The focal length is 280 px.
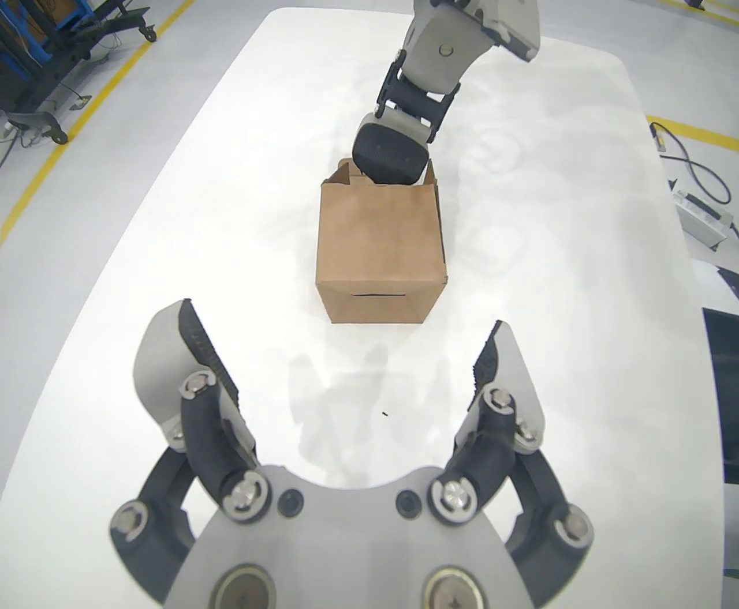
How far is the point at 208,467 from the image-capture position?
0.063m

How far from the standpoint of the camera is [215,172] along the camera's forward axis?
31.5 centimetres

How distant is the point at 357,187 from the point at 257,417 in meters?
0.193

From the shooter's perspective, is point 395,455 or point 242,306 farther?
point 242,306

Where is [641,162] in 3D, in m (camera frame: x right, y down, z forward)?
(0.358, -0.182, 0.312)

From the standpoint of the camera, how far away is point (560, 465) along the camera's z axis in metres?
0.200

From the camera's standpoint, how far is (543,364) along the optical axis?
22.9 centimetres

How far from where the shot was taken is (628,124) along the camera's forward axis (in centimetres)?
33.7

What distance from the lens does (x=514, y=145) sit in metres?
0.321

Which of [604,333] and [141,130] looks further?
[141,130]

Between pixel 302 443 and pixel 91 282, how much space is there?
126.2 cm

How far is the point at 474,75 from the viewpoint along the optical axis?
367 millimetres

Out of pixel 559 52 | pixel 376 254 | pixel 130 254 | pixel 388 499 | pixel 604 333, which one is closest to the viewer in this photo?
pixel 388 499

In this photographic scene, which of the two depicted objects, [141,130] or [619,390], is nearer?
[619,390]

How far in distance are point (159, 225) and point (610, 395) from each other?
18.03 inches

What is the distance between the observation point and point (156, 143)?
1260 mm

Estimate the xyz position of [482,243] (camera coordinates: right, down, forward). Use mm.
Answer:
(129, -66, 273)

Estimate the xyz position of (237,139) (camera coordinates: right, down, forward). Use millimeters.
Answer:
(-143, -210, 333)

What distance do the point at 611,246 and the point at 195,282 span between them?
0.420 meters

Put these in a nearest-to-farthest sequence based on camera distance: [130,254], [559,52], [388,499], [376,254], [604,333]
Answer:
[388,499], [376,254], [604,333], [130,254], [559,52]

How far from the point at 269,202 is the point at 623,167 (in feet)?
1.383

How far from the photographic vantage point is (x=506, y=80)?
1.198 feet

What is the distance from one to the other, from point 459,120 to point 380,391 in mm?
341
